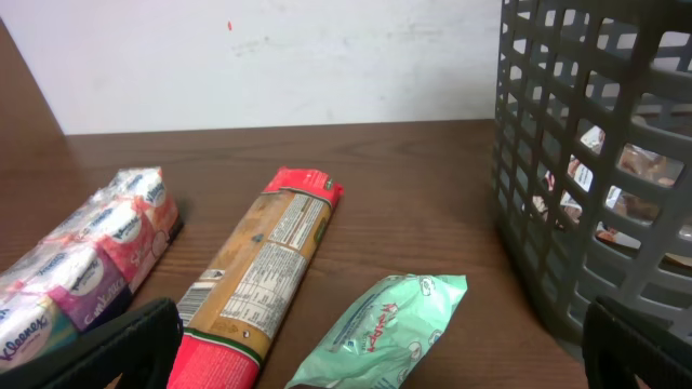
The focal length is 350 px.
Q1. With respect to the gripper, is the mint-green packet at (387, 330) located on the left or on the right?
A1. Should be right.

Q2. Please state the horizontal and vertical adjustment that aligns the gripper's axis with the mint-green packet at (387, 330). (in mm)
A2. Shift 26 millimeters right and 104 millimeters down.

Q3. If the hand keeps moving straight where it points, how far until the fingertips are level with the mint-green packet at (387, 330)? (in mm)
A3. 92 millimeters forward.

